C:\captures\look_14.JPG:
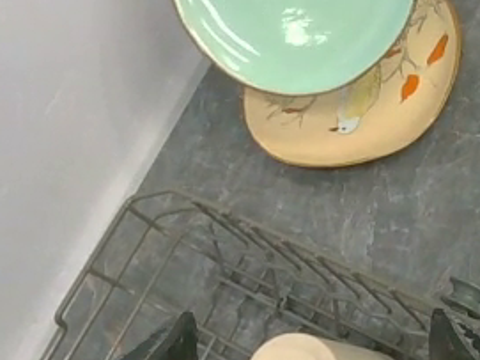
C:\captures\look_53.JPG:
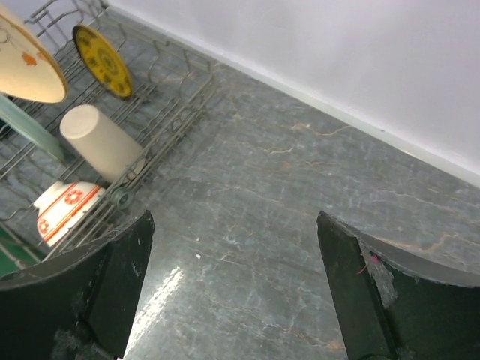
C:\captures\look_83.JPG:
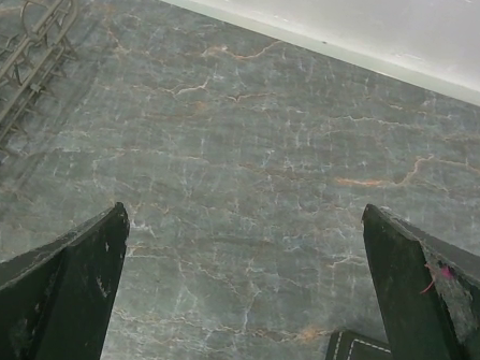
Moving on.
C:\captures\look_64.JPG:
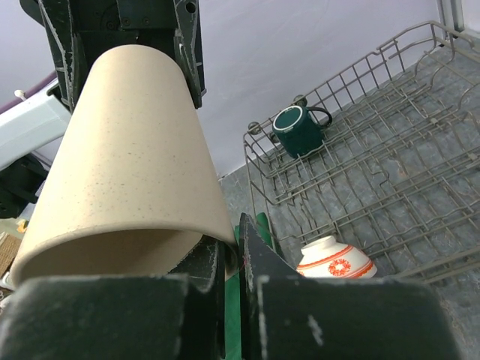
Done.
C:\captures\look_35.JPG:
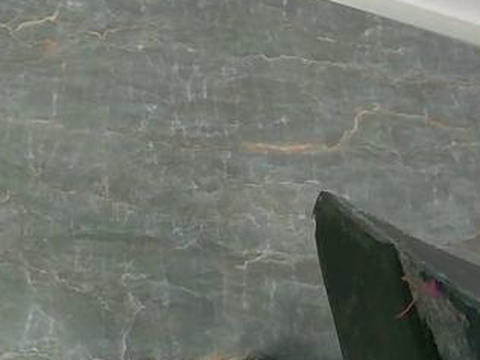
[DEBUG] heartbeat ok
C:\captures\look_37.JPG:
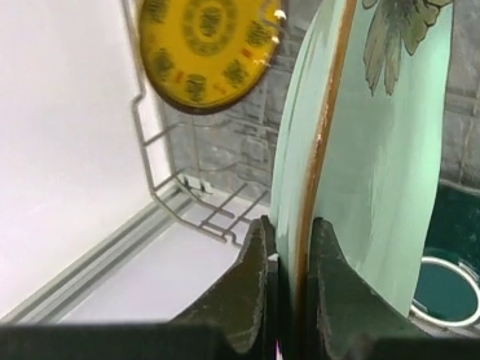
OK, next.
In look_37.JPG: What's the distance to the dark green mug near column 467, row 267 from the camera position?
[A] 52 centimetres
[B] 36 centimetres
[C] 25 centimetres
[B] 36 centimetres
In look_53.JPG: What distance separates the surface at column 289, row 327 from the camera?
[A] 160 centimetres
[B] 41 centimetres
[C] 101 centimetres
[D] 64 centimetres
[B] 41 centimetres
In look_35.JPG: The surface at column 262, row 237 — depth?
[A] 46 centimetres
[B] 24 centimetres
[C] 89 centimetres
[A] 46 centimetres
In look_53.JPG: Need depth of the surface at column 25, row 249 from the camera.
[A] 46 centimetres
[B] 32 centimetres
[A] 46 centimetres
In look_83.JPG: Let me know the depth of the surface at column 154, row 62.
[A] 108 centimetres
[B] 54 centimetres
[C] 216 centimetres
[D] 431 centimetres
[B] 54 centimetres
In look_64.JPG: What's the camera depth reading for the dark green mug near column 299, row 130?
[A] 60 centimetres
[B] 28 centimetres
[A] 60 centimetres
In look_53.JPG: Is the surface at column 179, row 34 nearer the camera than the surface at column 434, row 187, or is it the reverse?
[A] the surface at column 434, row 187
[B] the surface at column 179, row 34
[A] the surface at column 434, row 187
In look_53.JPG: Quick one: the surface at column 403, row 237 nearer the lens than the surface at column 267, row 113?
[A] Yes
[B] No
[A] Yes
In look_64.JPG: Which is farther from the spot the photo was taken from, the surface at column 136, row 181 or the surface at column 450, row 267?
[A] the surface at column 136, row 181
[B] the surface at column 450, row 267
[B] the surface at column 450, row 267
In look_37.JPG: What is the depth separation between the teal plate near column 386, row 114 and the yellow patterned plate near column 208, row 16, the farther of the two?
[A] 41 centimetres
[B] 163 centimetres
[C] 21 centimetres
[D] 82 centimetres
[C] 21 centimetres
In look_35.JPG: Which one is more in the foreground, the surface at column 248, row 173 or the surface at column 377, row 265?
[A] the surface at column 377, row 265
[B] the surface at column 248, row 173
[A] the surface at column 377, row 265
